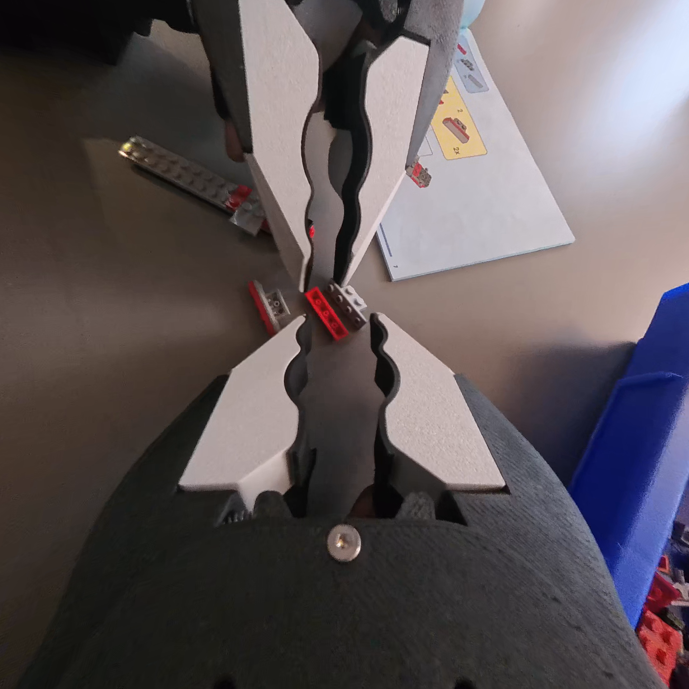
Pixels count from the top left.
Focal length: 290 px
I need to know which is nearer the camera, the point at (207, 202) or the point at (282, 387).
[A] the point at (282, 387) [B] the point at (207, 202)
A
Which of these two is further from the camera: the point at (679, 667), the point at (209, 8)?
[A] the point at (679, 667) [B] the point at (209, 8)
A
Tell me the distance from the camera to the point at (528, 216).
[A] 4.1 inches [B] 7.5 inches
B
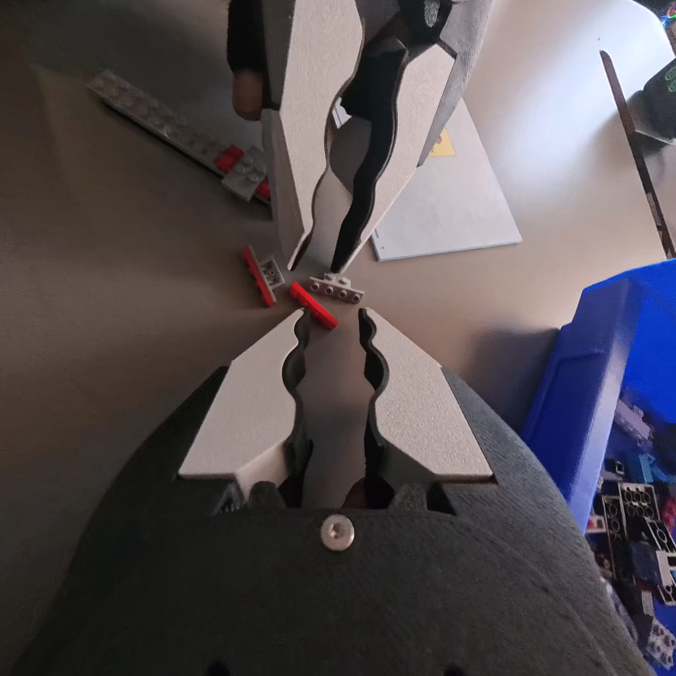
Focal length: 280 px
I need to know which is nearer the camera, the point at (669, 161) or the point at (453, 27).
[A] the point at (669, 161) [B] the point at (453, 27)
B
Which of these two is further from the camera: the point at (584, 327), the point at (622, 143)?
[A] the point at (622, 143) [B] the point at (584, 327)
A
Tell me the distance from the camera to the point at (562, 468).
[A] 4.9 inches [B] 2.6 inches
A
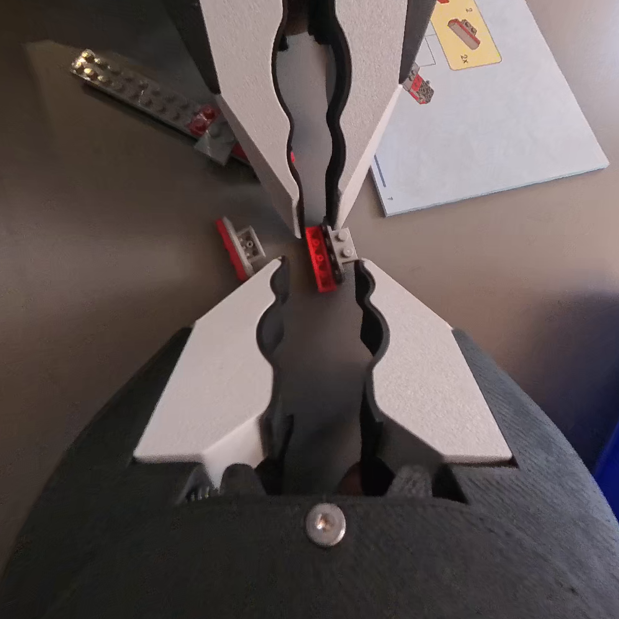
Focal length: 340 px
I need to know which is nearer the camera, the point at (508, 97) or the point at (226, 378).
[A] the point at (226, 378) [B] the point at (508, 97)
A
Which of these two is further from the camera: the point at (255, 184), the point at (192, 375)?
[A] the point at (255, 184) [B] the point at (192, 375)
A
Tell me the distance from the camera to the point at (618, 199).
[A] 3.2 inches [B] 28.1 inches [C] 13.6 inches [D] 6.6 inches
D
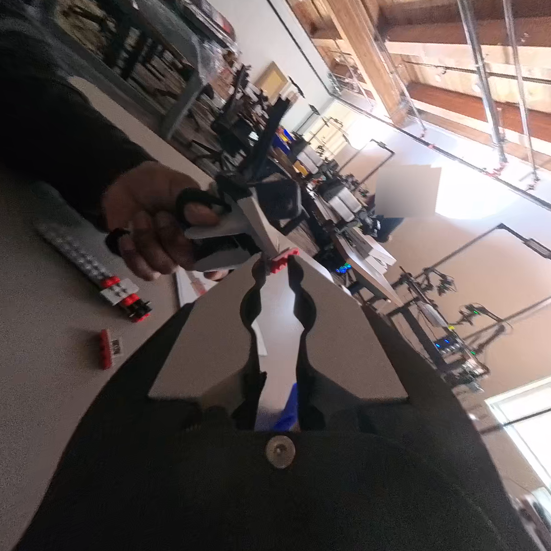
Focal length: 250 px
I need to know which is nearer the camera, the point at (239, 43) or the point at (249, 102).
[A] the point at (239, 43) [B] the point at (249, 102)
B
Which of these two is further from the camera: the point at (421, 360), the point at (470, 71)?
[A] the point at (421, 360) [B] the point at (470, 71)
B
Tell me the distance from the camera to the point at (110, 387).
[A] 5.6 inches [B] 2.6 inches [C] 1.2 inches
B
